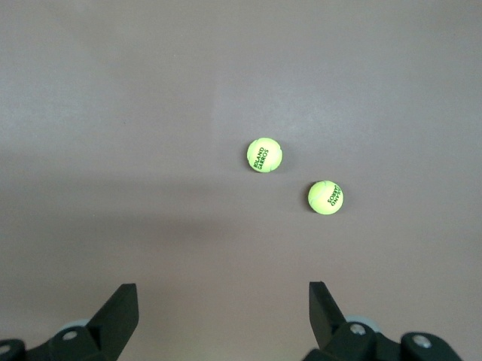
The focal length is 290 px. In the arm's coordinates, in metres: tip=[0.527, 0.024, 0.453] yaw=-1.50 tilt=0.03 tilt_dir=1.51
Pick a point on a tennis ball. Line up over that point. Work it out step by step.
Tennis ball: pixel (265, 154)
Going straight down, the gripper lands at: (242, 185)
Error right in the image ≈ 0.045 m
Error up in the image ≈ 0.066 m
Image right, in the arm's axes = (cos(yaw), sin(yaw)) = (cos(-1.50), sin(-1.50)) = (0.071, -0.997)
Image up, in the arm's axes = (-sin(yaw), cos(yaw)) = (0.997, 0.071)
Move = error right · image right + error up · image up = 0.045 · (0.071, -0.997) + 0.066 · (0.997, 0.071) = (0.069, -0.040) m
Goal = tip + move = (0.527, 0.024) + (0.069, -0.040) = (0.596, -0.016) m
Length of the move = √(0.069² + (-0.040)²) = 0.080 m
Already lined up (within 0.02 m)? 0.080 ≥ 0.02, so no
